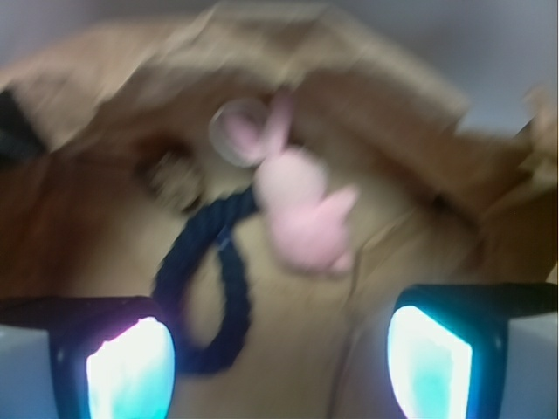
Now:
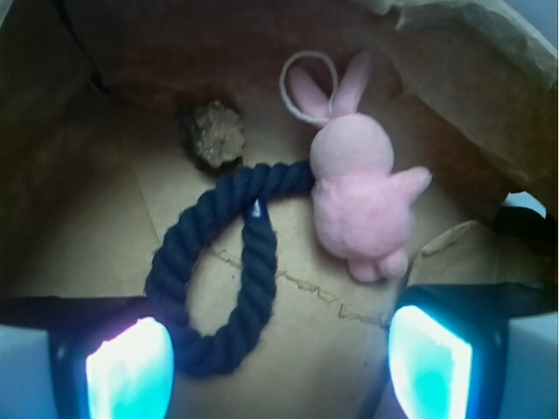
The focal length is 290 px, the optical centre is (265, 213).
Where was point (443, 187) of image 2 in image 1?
[381, 178]
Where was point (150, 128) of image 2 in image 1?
[118, 179]
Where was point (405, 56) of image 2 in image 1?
[321, 88]
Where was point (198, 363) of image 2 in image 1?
[204, 369]
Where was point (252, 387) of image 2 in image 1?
[250, 372]
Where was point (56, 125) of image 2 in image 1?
[38, 202]
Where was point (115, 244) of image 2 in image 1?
[118, 288]
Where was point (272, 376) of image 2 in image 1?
[264, 362]
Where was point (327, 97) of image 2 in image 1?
[259, 134]
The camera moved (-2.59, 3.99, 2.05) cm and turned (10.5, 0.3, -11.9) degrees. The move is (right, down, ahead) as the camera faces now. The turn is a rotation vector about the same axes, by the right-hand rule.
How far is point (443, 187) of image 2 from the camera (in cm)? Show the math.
Same point in image 1: (381, 178)
Lens distortion: small
Without the rotation = (381, 178) rotated by (-10.5, -0.3, 11.9) degrees = (379, 255)
Disparity in y = 255 - 187 = 68 px
Pixels from centre = 255 - 213 = 42 px
Depth = (focal length * move down - pixels from centre * move ahead) / disparity = (290 * 3.99 - 42 * 2.05) / 68 = (1157.1 - 86.1) / 68 = 1071 / 68 = 15.8 cm
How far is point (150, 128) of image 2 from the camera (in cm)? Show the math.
Same point in image 1: (118, 179)
Lens distortion: small
Without the rotation = (118, 179) rotated by (-10.5, -0.3, 11.9) degrees = (123, 203)
Disparity in y = 203 - 128 = 75 px
Pixels from centre = 203 - 213 = -10 px
Depth = (focal length * move down - pixels from centre * move ahead) / disparity = (290 * 3.99 - (-10) * 2.05) / 75 = (1157.1 - (-20.5)) / 75 = 1177.6 / 75 = 15.7 cm
